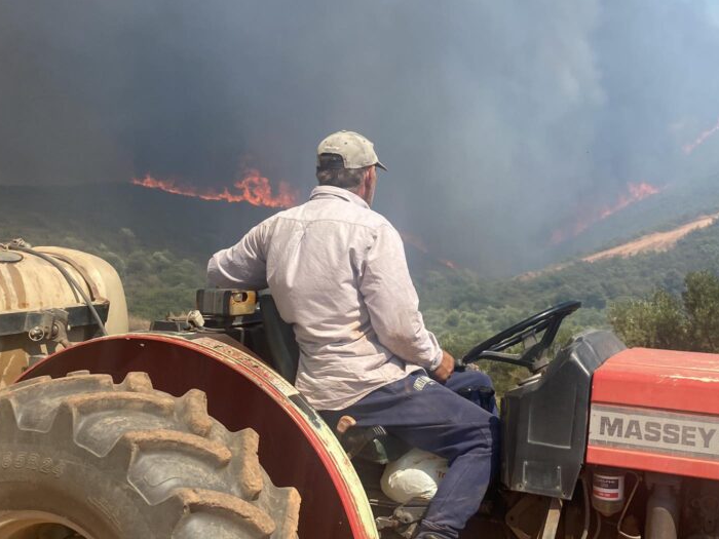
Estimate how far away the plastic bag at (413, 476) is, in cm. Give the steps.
Opposite edges: (381, 476), (444, 476)
Real size ~ 20.7 cm
Size in pixels = 444 - 381 = 63 px
Focal length ~ 760 px
Distance = focal length * real size / size in pixels = 760 * 20.7 / 63 = 249.7 cm
